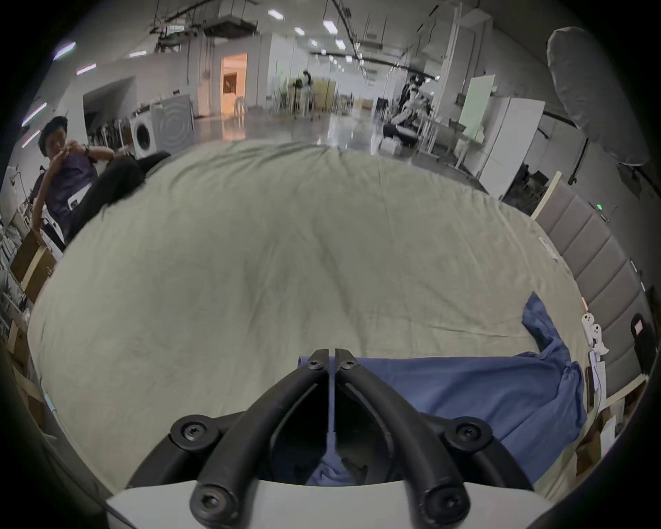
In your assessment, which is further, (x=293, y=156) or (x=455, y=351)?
(x=293, y=156)

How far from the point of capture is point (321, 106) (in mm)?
4983

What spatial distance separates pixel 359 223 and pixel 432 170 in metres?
2.87

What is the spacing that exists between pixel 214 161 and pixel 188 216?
35.8 centimetres

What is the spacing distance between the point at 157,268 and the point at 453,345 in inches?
18.56

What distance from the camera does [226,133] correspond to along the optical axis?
9.485ft

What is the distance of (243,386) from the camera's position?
16.7 cm

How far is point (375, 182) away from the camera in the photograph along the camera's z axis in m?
0.54

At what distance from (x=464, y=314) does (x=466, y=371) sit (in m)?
0.10

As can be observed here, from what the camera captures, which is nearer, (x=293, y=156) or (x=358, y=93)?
(x=293, y=156)

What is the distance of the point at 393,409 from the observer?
0.05m

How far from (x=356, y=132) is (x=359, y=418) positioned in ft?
14.65

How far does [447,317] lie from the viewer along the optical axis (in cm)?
25.9

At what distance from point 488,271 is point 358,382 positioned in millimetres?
445

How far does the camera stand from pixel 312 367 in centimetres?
8.8

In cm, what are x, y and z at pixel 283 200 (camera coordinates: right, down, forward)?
(-10.1, -14.0, 40.1)

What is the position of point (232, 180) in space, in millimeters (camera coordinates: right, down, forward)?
(-260, -227, 450)

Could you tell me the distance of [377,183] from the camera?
1.756 ft

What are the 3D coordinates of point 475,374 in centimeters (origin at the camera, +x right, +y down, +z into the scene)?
(19.2, 14.5, 18.7)

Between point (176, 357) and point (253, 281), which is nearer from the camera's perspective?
point (176, 357)

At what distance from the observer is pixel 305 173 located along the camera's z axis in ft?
1.69

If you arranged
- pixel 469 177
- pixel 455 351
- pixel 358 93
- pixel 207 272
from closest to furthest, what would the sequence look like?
pixel 455 351 < pixel 207 272 < pixel 469 177 < pixel 358 93

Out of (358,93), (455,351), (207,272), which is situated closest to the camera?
(455,351)
